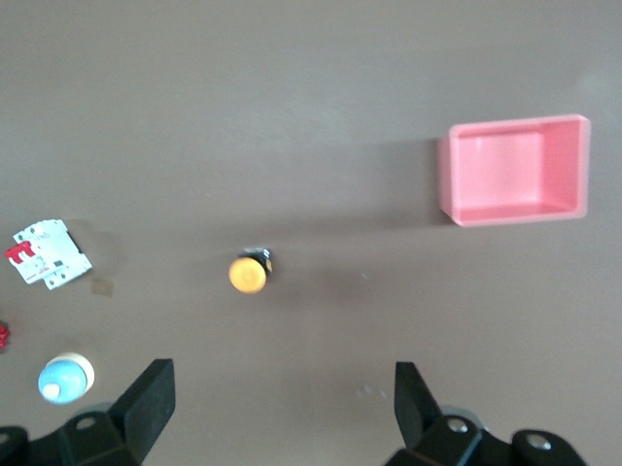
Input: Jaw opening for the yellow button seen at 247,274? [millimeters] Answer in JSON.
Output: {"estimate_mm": 40}
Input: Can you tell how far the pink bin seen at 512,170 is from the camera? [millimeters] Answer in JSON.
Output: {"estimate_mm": 477}
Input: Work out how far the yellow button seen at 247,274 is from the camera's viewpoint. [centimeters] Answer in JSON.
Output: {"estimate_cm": 42.0}
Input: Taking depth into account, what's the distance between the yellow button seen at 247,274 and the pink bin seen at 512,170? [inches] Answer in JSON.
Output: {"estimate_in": 14.0}
